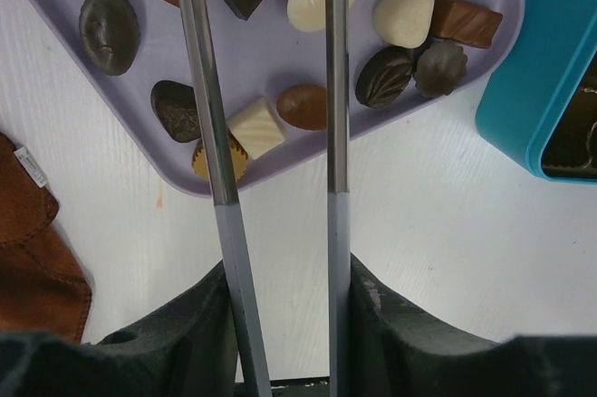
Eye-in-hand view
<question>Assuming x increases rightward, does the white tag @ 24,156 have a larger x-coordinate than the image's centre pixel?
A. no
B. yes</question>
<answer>A</answer>
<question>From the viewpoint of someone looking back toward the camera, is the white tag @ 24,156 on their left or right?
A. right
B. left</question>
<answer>A</answer>
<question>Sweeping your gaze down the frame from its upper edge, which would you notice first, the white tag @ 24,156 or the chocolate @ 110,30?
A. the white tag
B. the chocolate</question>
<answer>B</answer>
